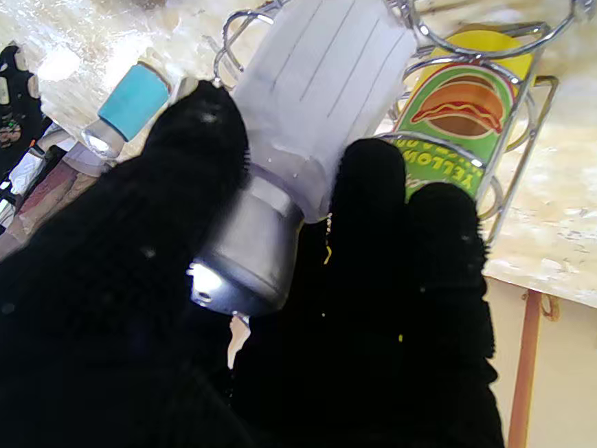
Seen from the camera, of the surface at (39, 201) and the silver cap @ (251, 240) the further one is the surface at (39, 201).
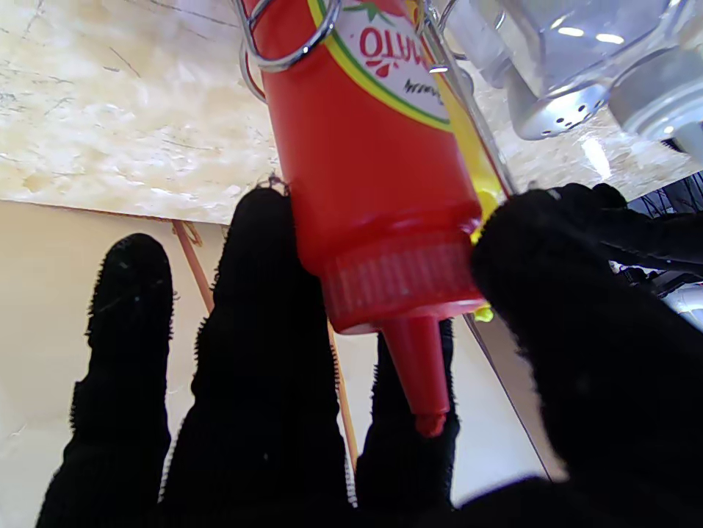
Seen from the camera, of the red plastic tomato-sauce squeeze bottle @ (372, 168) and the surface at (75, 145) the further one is the surface at (75, 145).
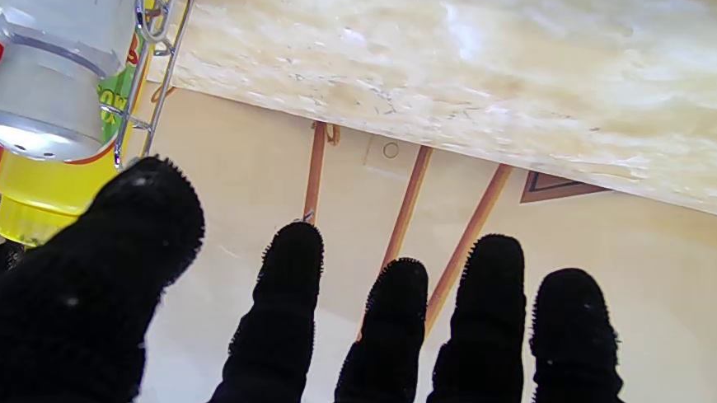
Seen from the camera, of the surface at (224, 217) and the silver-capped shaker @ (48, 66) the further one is the surface at (224, 217).
